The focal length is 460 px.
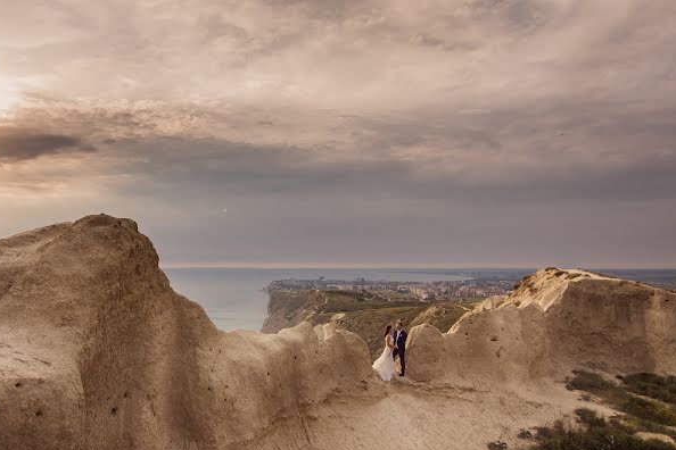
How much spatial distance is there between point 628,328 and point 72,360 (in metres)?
21.8

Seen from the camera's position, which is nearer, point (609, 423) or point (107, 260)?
point (107, 260)

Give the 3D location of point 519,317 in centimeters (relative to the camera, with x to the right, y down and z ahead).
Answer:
(703, 372, 1833)

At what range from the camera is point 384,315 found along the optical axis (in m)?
48.1

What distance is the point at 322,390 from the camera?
41.7ft

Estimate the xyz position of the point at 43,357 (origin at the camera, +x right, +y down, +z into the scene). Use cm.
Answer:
(-404, 183, 584)

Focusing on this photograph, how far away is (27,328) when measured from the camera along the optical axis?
20.6ft

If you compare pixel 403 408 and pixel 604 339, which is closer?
pixel 403 408

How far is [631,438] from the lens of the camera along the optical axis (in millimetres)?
13138

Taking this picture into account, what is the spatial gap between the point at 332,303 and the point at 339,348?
186 ft

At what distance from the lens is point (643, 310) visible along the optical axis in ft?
67.3

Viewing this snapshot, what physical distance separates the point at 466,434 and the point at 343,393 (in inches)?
161

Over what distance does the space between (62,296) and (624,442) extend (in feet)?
47.9

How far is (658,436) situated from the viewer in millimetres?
13721

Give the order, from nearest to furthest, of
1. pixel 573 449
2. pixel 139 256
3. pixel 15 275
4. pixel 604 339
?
pixel 15 275 → pixel 139 256 → pixel 573 449 → pixel 604 339

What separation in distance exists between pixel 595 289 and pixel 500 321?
6090 millimetres

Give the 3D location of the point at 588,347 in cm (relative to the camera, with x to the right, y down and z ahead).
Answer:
(1084, 543, 2058)

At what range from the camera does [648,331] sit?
2031 cm

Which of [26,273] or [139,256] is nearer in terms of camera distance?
[26,273]

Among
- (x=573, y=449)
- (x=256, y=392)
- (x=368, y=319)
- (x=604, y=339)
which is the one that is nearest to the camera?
(x=256, y=392)

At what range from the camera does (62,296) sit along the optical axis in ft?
22.4

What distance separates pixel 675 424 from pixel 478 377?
5.75 meters

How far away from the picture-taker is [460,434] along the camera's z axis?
13864 mm
